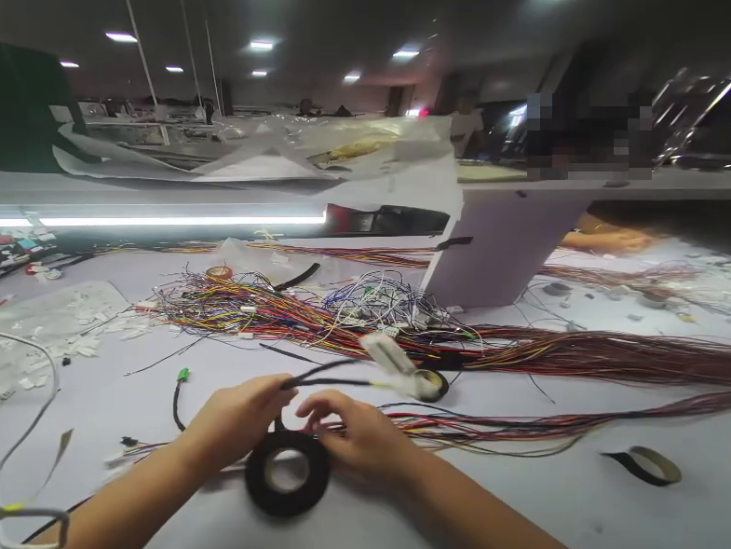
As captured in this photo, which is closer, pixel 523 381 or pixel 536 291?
pixel 523 381

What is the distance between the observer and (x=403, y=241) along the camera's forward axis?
0.921 m

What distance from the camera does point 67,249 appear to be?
0.657 m

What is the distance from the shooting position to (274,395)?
27.4 cm

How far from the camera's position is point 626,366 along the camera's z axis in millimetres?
589

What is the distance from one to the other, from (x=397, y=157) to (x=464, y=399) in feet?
1.487

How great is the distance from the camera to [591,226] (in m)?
1.300

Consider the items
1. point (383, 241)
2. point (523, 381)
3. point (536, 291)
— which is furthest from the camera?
point (383, 241)

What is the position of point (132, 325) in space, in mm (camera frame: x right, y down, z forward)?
(-423, 126, 467)

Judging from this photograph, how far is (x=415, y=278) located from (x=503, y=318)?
0.656 ft

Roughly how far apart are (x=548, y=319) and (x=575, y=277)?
0.292 meters

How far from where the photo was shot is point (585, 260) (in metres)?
1.025

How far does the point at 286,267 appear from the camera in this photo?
0.707 meters

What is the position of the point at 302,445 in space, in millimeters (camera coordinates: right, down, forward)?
(-65, 232, 298)

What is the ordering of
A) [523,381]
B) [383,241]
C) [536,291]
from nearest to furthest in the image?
1. [523,381]
2. [536,291]
3. [383,241]

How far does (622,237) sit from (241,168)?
1.223 metres

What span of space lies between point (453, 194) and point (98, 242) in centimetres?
89.1

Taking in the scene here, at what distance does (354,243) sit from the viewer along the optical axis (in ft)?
2.823

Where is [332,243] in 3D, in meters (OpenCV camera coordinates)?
(-0.097, -0.119, 0.835)

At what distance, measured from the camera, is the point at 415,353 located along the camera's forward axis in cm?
51.6

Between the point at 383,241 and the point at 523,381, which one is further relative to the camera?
the point at 383,241

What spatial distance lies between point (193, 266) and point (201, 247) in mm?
133
